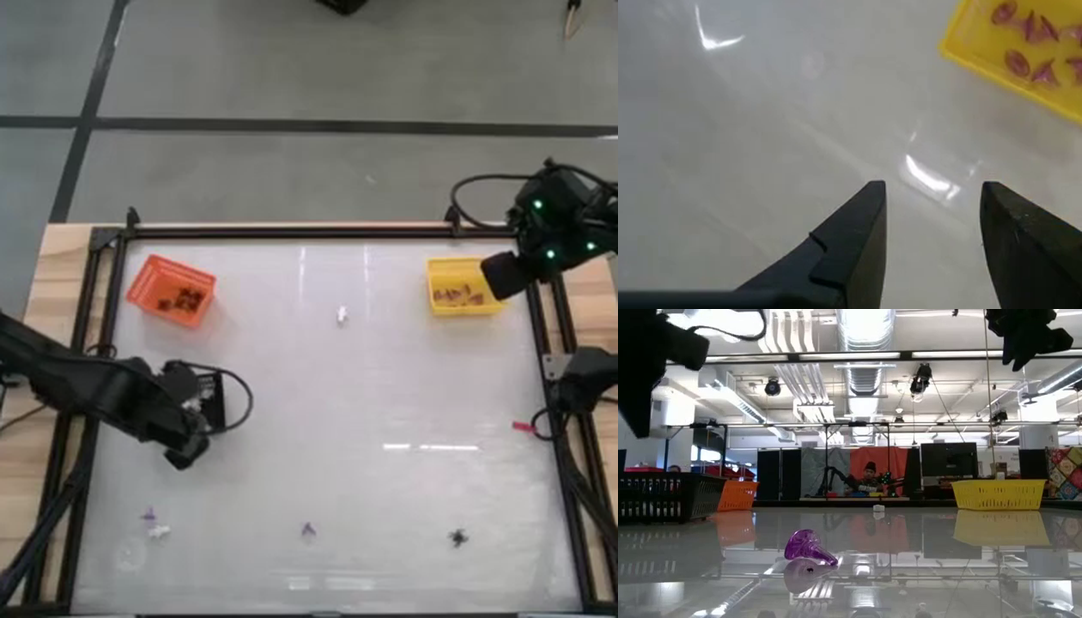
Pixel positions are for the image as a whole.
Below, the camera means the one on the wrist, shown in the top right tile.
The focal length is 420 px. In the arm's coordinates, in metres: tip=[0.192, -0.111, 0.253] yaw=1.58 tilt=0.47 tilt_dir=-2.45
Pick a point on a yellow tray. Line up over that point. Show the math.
Yellow tray: at (1076, 27)
Where the gripper would land: (1007, 159)
Error right in the picture ≈ 0.054 m
Error up in the picture ≈ 0.107 m
Picture right, in the arm's axes = (cos(yaw), sin(yaw)) = (cos(1.58), sin(1.58)) = (-0.009, 1.000)
Picture up, in the arm's axes = (-sin(yaw), cos(yaw)) = (-1.000, -0.009)
Move = error right × picture right + error up × picture up = 0.054 × (-0.009, 1.000) + 0.107 × (-1.000, -0.009) = (-0.107, 0.053) m
New position = tip + move = (0.192, -0.111) + (-0.107, 0.053) = (0.085, -0.058) m
Distance to move = √((-0.107)² + 0.053²) = 0.119 m
Lined up before moving (within 0.02 m)? 0.119 ≥ 0.02, so no
